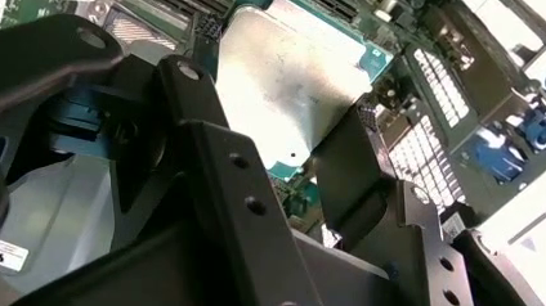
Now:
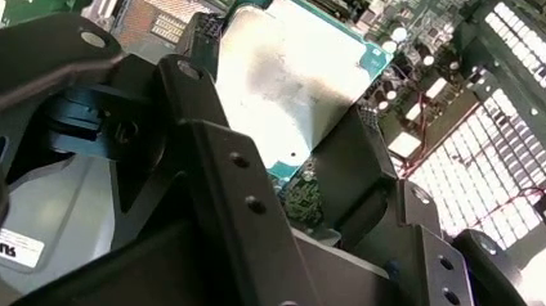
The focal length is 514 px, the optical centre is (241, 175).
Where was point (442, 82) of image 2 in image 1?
[381, 108]
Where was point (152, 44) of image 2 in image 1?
hidden
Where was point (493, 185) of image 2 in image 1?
hidden
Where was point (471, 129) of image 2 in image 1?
[403, 150]
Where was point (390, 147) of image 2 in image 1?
hidden
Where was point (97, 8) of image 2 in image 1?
hidden
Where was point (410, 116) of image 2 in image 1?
hidden
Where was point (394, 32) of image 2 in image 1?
hidden
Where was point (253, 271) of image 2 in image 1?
on the gripper
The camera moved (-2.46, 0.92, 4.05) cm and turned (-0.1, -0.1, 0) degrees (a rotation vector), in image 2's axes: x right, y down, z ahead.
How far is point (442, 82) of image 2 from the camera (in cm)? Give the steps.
In image 1: (381, 108)
Lens distortion: small
Corrected for the turn = (381, 108) rotated by (0.1, 0.1, 0) degrees = (382, 107)
Shift in x = 382 - 442 = -60 px
Pixels from centre = 382 - 241 = 141 px
Depth = (focal length * move right - pixels from centre * move ahead) / shift = (514 * (-2.46) - 141 * 4.05) / (-60) = (-1264.44 - 571.05) / (-60) = -1835.49 / (-60) = 30.6 cm
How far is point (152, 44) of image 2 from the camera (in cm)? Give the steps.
In image 1: hidden, so can't triangulate
Depth by eye ≈ 30.0 cm
